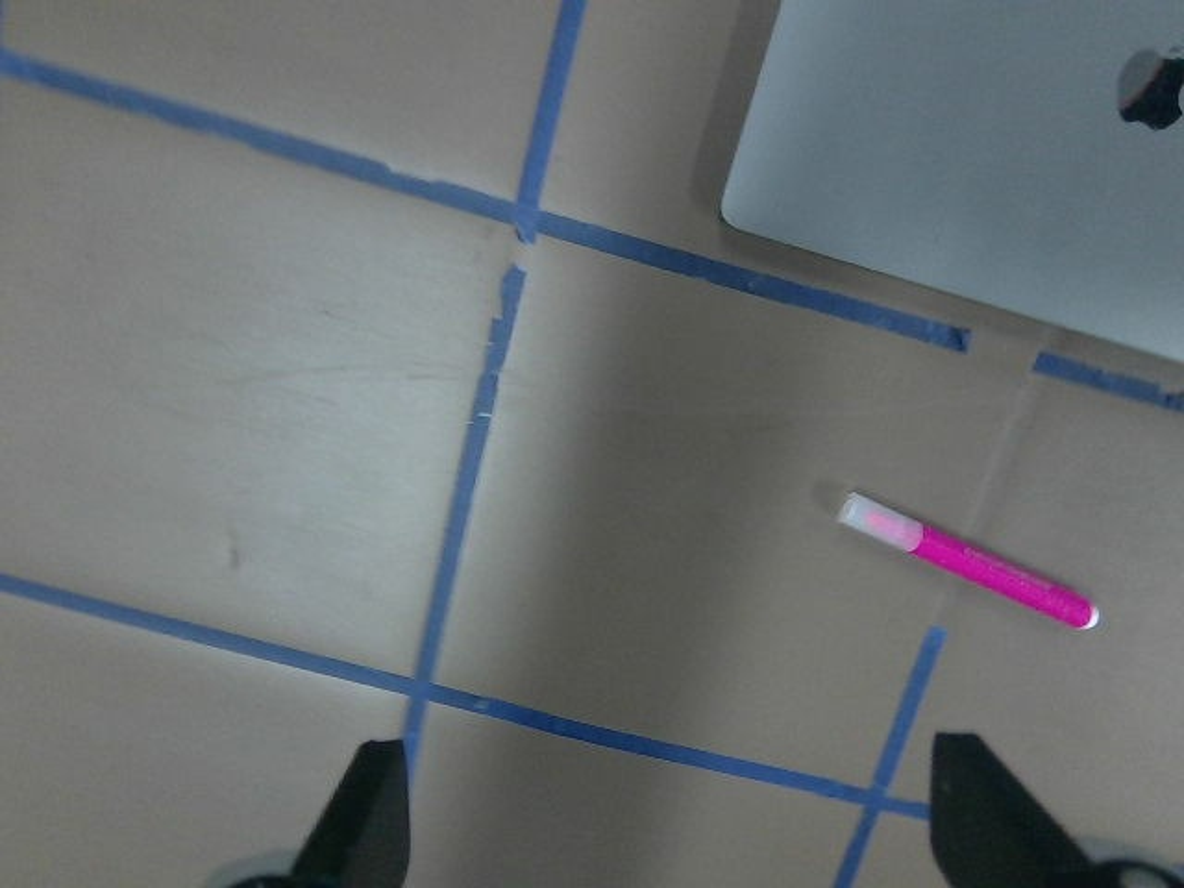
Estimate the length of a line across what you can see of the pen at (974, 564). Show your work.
Actual size ≈ 15.5 cm
Edge pixels: (842, 505), (1097, 619)
Size in the image = √((1097 - 842)² + (619 - 505)²) = 279 px
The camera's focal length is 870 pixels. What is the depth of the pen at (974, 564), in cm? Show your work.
Distance from the camera = focal length · actual size / size in the image = 870 · 15.5 / 279 = 48.3 cm
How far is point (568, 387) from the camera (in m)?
0.441
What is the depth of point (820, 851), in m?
0.507
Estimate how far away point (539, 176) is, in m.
0.414
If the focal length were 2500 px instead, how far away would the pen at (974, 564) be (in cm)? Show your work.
Distance from the camera = focal length · actual size / size in the image = 2500 · 15.5 / 279 = 138.9 cm
